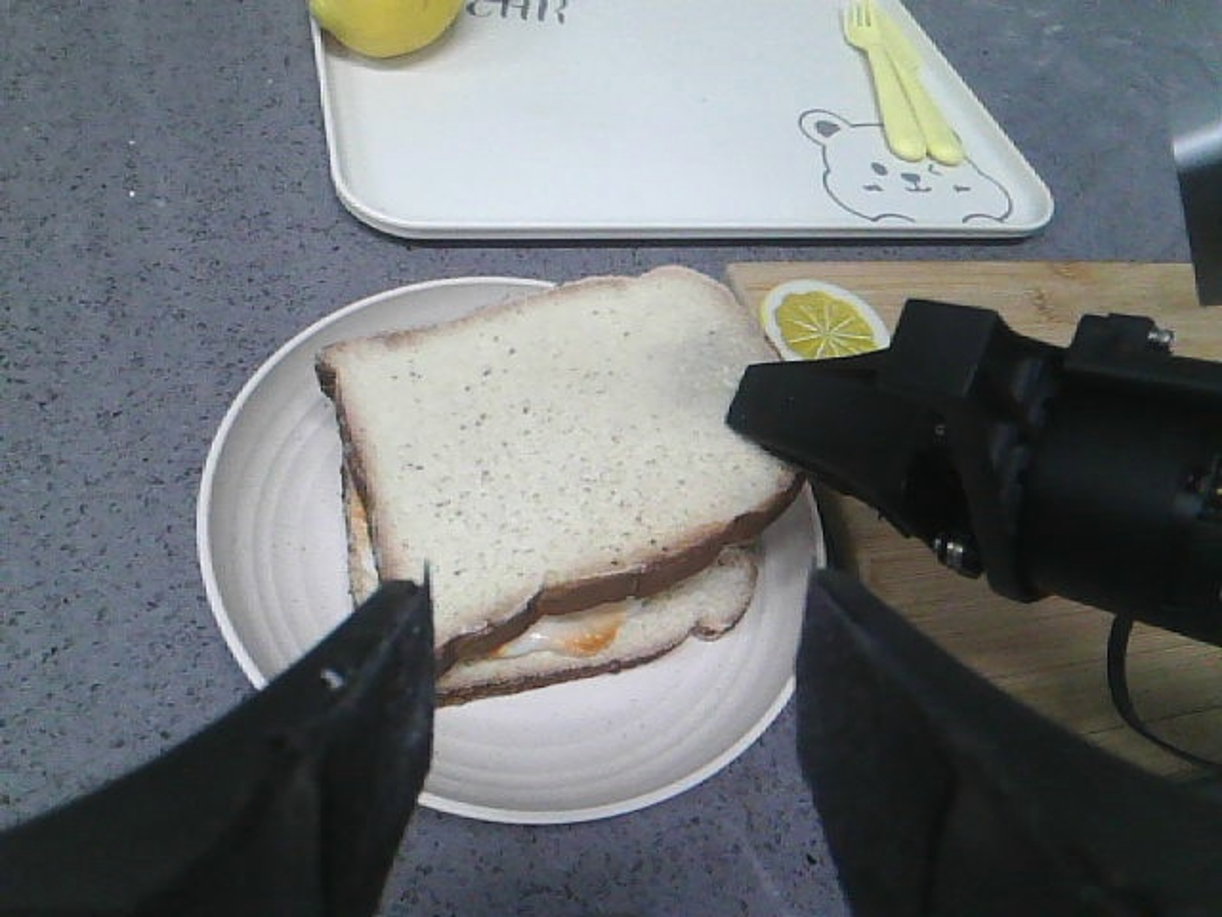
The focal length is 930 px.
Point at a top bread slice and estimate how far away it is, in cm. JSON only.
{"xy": [545, 457], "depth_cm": 27.9}
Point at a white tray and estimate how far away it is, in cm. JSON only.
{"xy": [558, 119], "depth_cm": 47.1}
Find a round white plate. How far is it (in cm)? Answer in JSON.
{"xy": [600, 746], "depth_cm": 27.7}
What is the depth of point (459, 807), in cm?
24.2
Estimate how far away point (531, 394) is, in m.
0.29
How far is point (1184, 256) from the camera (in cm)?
52.4
